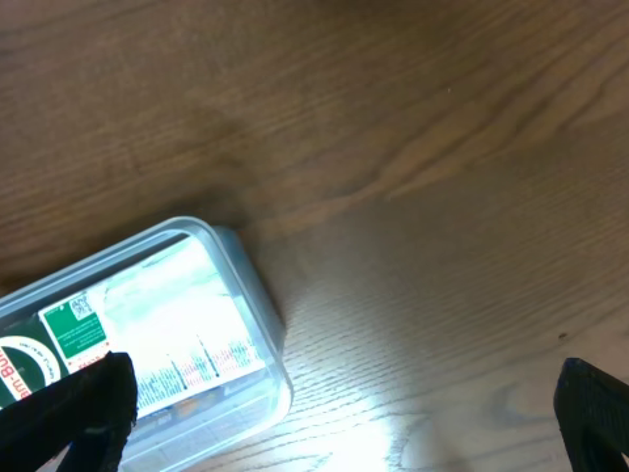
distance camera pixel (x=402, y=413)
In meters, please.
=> Pixel (x=402, y=413) sits 0.348m from the camera.
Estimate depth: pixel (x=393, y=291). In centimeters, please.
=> Looking through the camera, pixel (x=393, y=291) is about 33.6cm away.
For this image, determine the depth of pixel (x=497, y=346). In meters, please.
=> Seen from the camera, pixel (x=497, y=346) lies at a depth of 0.338m.
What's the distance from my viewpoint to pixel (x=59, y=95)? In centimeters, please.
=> Looking through the camera, pixel (x=59, y=95) is about 33.0cm away.
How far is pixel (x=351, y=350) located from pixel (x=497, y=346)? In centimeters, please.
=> The distance separating pixel (x=351, y=350) and pixel (x=497, y=346) is roughly 11.9cm.
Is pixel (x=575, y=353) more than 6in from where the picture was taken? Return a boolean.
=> true
